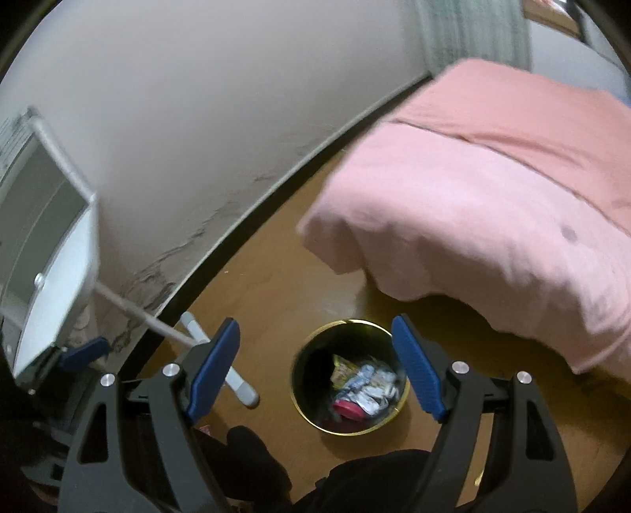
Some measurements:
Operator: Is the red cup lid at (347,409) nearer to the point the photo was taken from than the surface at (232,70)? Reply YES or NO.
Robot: YES
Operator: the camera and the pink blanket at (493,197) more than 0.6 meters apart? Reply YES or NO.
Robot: NO
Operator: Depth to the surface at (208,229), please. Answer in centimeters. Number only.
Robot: 95.6
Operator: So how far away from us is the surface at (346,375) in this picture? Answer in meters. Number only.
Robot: 0.566
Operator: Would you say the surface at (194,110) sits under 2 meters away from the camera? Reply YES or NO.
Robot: YES
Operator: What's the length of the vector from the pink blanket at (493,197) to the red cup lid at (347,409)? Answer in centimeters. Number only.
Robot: 55.9
